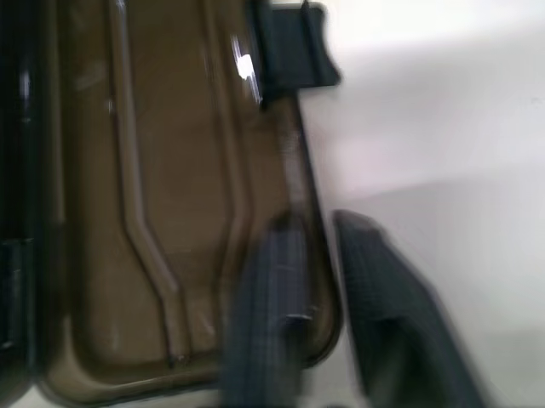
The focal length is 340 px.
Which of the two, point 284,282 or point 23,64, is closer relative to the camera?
point 284,282

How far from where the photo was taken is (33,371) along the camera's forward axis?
0.082 m

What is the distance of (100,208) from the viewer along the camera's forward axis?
0.098 metres

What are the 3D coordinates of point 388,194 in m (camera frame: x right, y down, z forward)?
(0.040, -0.003, 0.111)

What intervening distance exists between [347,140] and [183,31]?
0.067 m

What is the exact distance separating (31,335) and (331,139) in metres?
0.104

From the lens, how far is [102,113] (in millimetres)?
105

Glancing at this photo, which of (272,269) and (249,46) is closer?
(272,269)

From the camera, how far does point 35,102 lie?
10.2cm

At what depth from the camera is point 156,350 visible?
0.287 feet

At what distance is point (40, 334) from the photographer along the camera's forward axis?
85mm

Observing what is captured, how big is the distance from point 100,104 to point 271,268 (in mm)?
78

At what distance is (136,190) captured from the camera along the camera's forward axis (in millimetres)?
99

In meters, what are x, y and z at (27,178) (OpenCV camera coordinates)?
(-0.069, -0.007, 0.096)

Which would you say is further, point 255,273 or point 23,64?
point 23,64

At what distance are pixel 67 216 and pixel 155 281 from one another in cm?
3.3

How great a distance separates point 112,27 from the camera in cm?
11.1

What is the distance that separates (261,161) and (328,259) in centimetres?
3.5

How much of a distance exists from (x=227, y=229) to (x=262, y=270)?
0.089ft

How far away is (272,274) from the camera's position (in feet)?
0.230

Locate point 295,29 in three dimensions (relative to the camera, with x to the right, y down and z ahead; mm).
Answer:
(9, -55, 106)
